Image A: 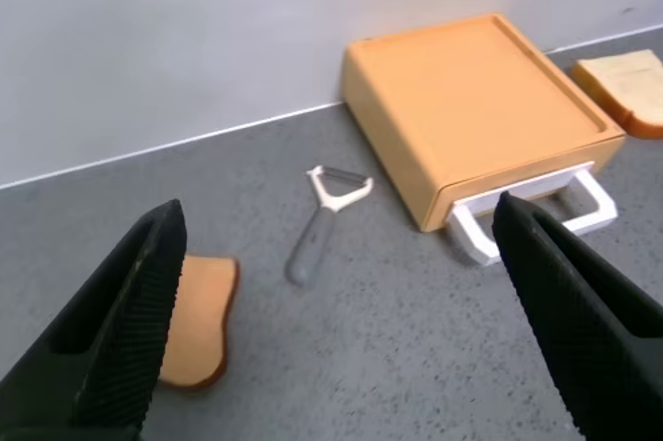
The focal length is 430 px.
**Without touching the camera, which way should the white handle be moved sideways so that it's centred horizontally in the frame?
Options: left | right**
left

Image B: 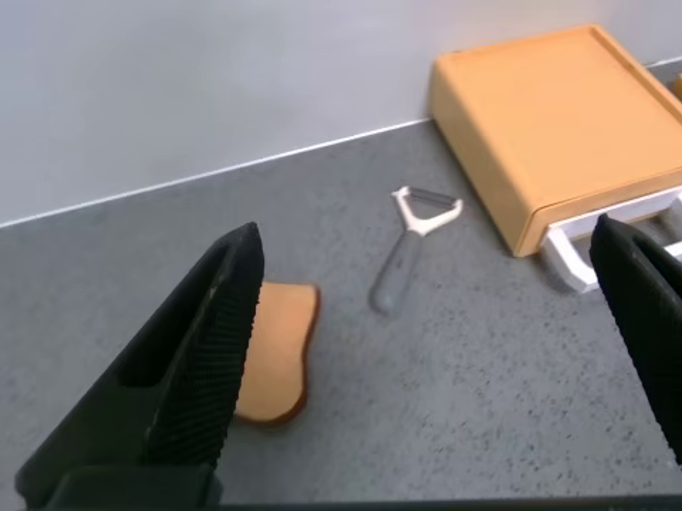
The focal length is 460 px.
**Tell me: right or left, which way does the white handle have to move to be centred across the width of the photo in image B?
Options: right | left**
left

